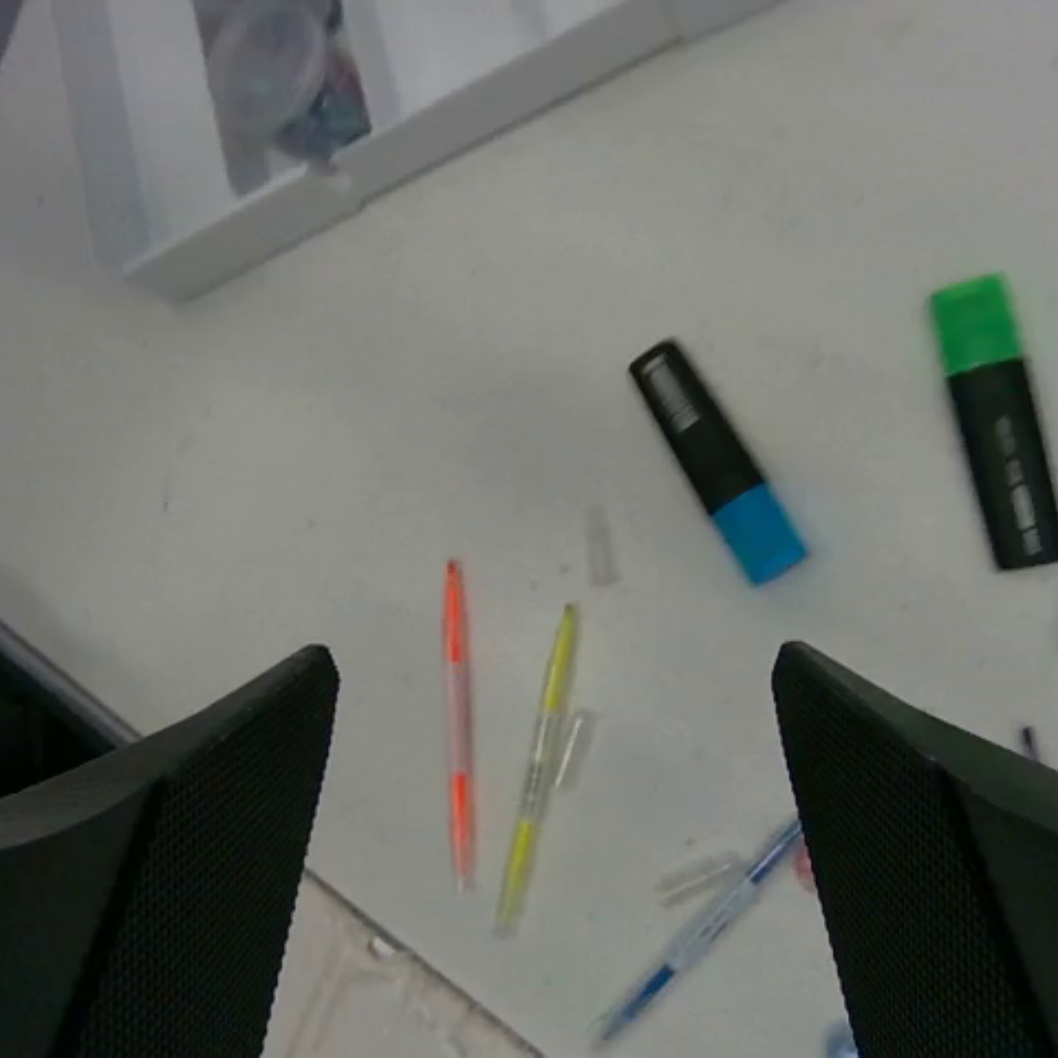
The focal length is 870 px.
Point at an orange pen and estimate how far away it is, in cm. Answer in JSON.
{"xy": [457, 728], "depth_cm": 38.6}
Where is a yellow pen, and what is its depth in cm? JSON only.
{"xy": [536, 768], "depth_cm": 36.8}
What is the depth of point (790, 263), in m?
0.347
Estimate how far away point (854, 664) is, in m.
0.328
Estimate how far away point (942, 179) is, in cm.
32.7
